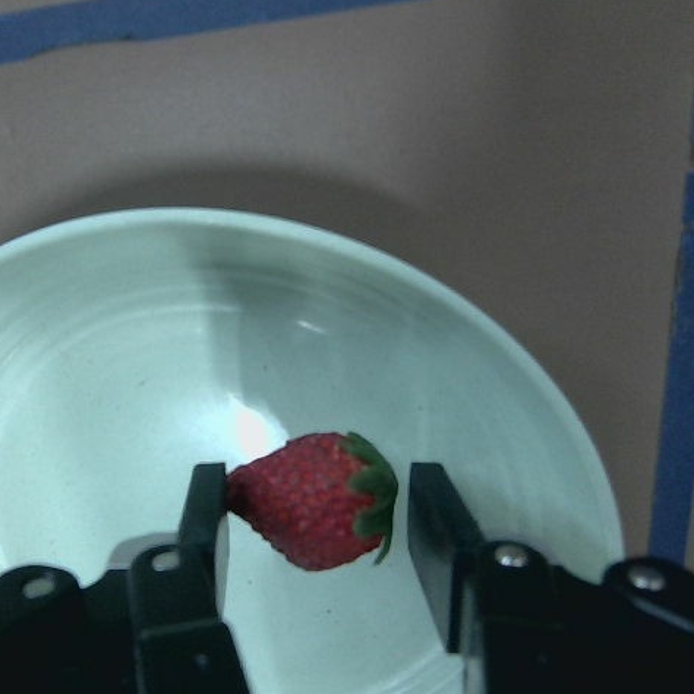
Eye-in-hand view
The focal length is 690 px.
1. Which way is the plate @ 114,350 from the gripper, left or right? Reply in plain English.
I'd say left.
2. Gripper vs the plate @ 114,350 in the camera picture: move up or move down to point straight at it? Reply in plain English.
Up, in its own frame.
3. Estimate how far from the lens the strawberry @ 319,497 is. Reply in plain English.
148 mm or so.
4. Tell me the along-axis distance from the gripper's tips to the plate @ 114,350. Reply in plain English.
Approximately 20 mm.
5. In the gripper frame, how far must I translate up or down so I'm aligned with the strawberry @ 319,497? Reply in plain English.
Move 7 mm up.
